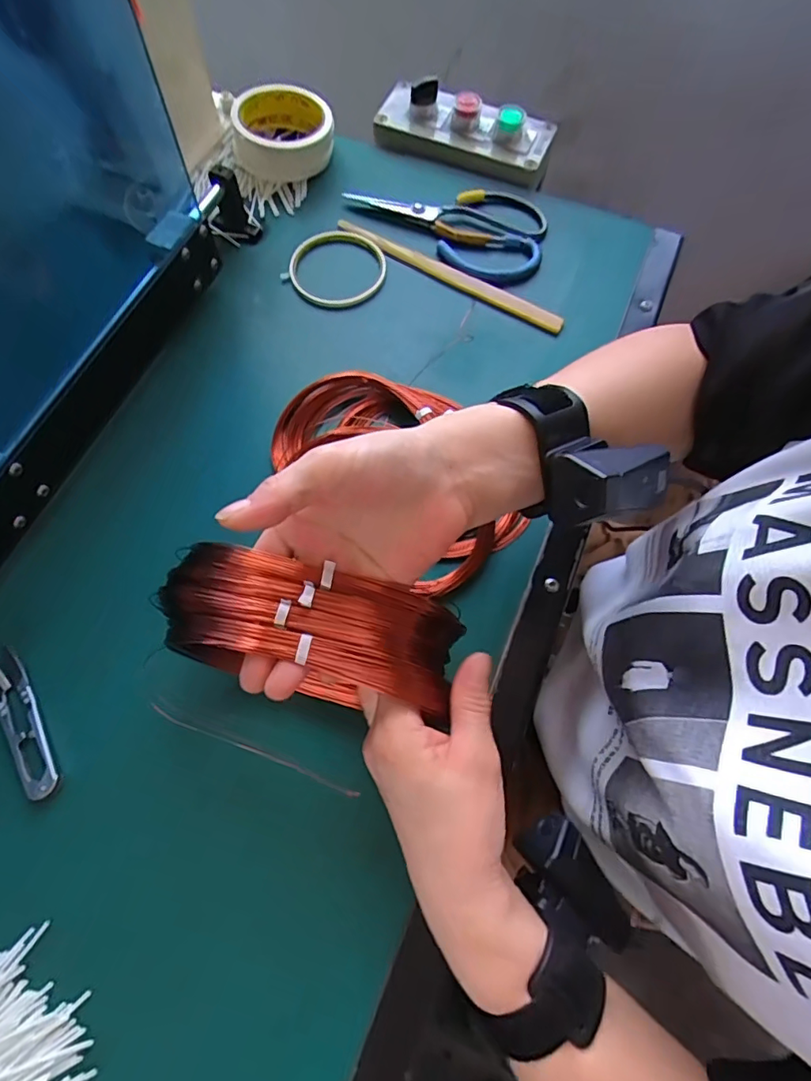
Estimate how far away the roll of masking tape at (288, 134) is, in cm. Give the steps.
Edge pixels: (232, 133), (334, 133)
Actual span ≈ 9.7 cm
Span in pixels = 334 - 232 = 102 px
Focal length ≈ 530 px
Depth = focal length * actual span / span in pixels = 530 * 9.7 / 102 = 50.4 cm
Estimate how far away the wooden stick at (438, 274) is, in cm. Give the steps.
Edge pixels: (337, 223), (562, 329)
Actual span ≈ 22.2 cm
Span in pixels = sqrt((562 - 337)^2 + (329 - 223)^2) = 249 px
Depth = focal length * actual span / span in pixels = 530 * 22.2 / 249 = 47.3 cm
